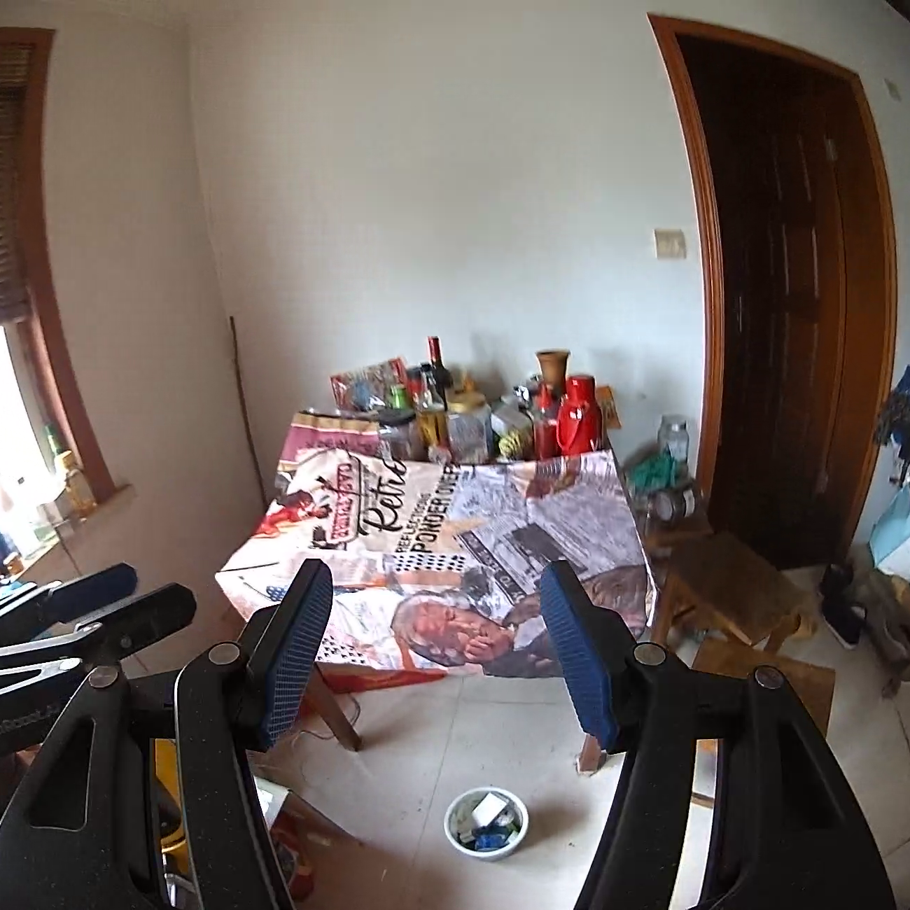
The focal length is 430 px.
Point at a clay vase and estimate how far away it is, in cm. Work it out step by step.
Pixel: (555, 361)
Edge pixels: (553, 349), (553, 392)
Apparent size = 392 - 349 = 43 px
Actual size ≈ 10.1 cm
Depth = focal length × actual size / apparent size = 430 × 10.1 / 43 = 101.0 cm
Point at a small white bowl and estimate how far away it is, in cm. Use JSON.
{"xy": [462, 807], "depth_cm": 76.2}
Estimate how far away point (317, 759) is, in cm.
104.7
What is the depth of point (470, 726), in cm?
110.9
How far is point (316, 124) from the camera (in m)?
0.99
